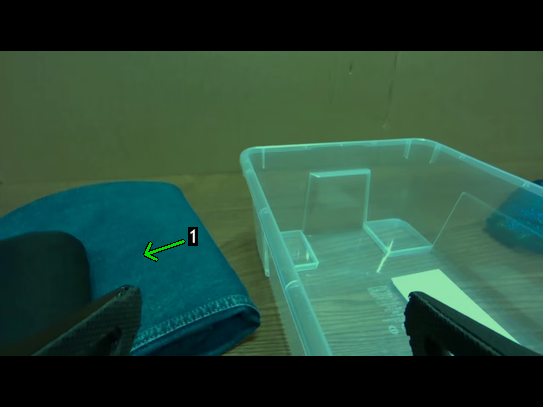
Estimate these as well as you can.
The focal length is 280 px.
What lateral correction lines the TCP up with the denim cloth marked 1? 13.3 cm left
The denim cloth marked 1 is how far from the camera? roughly 28.7 cm
